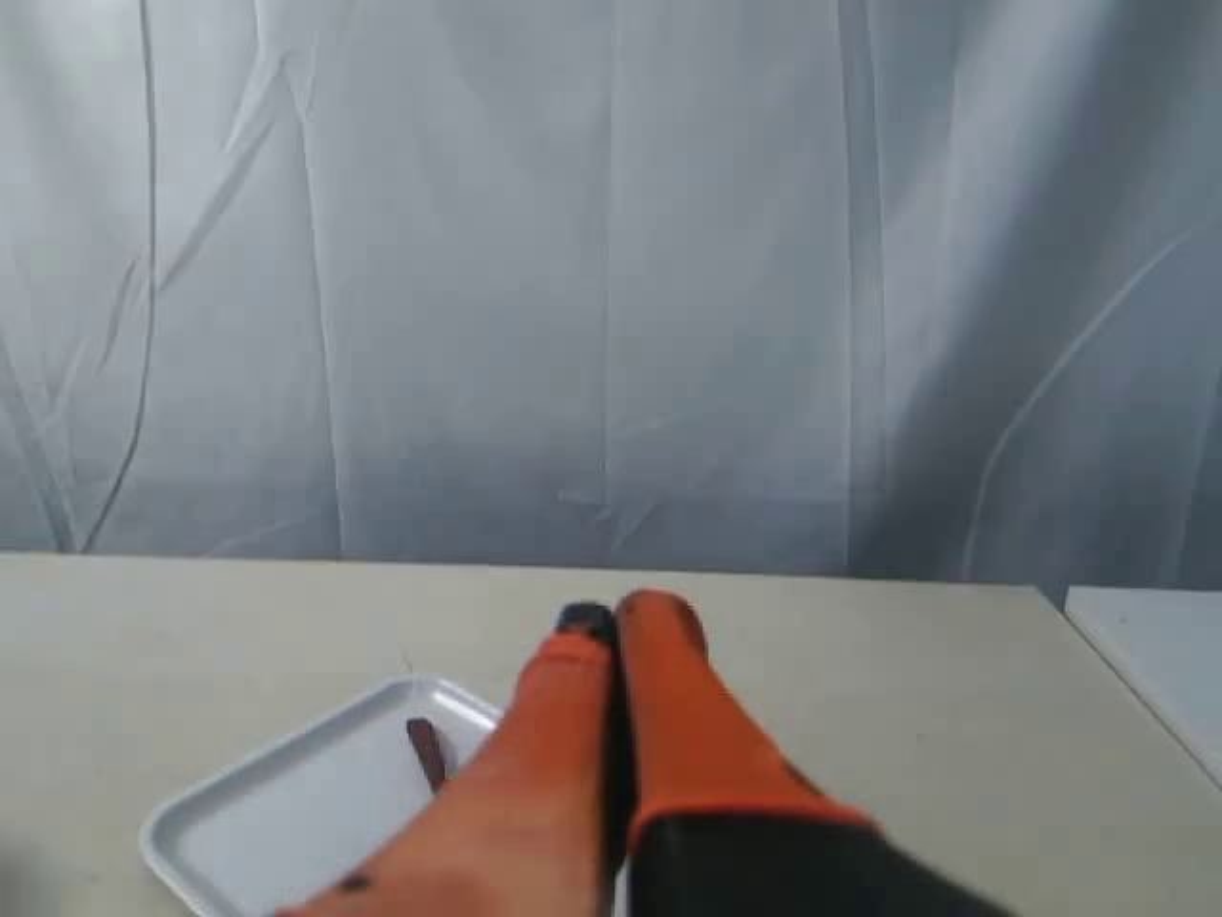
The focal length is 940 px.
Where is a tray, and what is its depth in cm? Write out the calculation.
Pixel: (289, 814)
Opposite edges: (169, 886), (498, 708)
Apparent size = sqrt((498 - 169)^2 + (886 - 708)^2) = 374 px
Actual size ≈ 19.3 cm
Distance from the camera = focal length * actual size / apparent size = 940 * 19.3 / 374 = 48.5 cm
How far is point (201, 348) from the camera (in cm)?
83.7
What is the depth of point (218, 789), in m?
0.503
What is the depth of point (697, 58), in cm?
74.4
